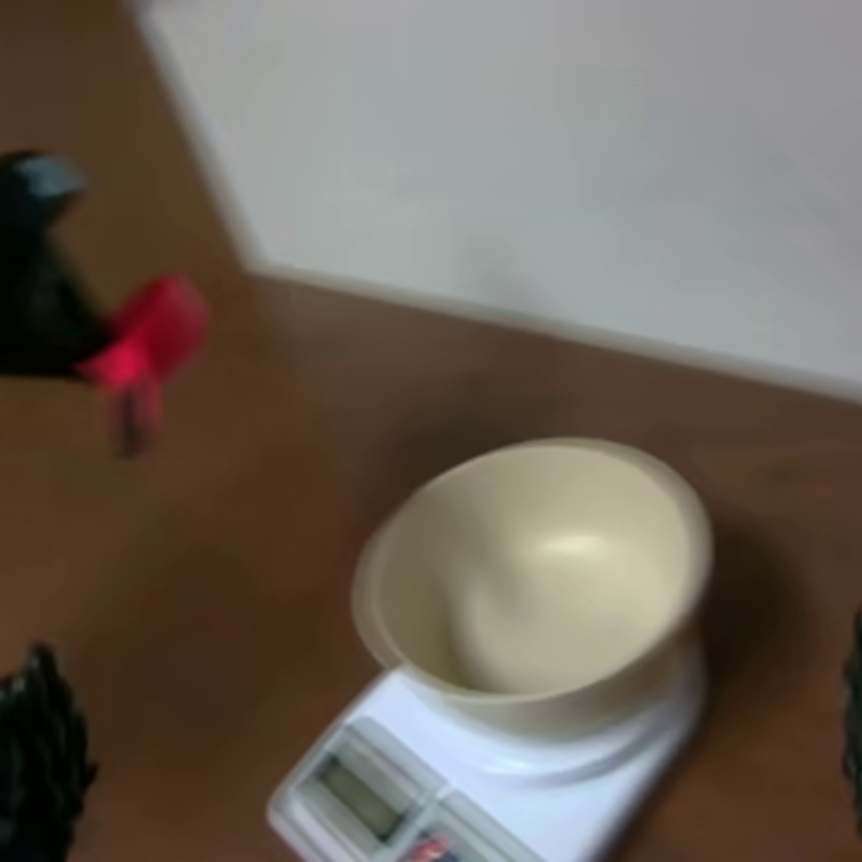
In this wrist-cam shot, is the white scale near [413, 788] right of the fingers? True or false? false
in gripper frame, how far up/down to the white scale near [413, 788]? down: 25.8 cm
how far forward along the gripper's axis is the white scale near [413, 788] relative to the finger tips 20.9 cm
